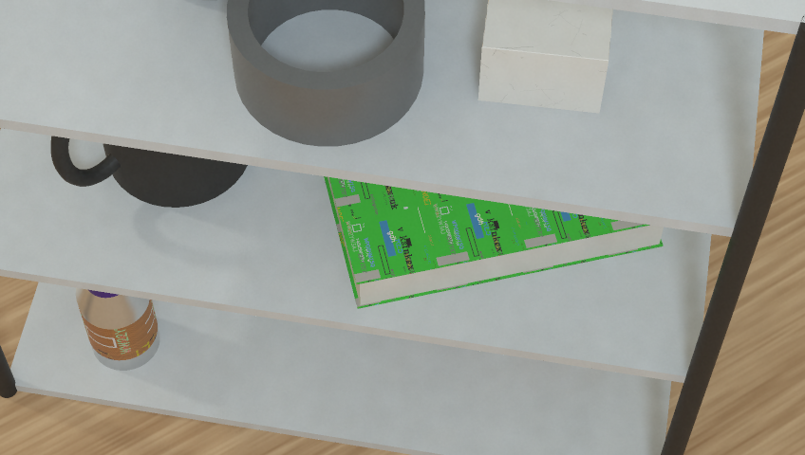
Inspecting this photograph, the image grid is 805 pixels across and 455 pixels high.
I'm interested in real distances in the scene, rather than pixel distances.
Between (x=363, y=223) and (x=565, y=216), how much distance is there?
0.379 feet

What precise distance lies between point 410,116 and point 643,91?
0.389ft

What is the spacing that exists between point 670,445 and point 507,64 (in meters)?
0.30

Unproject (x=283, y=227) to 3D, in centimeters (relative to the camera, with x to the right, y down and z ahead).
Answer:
(-7.0, 0.0, 102.0)

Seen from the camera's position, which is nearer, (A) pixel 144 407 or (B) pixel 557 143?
(B) pixel 557 143

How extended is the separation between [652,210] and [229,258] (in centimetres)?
28.1

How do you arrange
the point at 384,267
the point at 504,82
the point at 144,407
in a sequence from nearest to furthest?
the point at 504,82, the point at 384,267, the point at 144,407

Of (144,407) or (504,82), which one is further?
(144,407)

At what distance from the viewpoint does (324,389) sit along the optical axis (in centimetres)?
114.2

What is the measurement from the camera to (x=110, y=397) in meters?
1.14

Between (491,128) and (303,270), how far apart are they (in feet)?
0.62

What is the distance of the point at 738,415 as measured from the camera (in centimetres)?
114.2

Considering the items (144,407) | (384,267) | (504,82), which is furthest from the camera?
(144,407)

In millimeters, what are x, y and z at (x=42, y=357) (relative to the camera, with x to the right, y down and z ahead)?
(-240, 87, 1153)

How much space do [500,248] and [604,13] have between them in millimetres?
182

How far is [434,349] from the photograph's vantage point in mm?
1158

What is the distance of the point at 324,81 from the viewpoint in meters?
0.82

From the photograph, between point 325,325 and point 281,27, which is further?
point 325,325

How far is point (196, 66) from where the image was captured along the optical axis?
0.88 m

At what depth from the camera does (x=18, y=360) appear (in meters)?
1.15

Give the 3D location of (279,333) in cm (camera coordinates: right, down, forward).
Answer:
(-8.3, 7.1, 116.4)

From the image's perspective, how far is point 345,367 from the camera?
1151 millimetres

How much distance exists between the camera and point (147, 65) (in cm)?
88.3
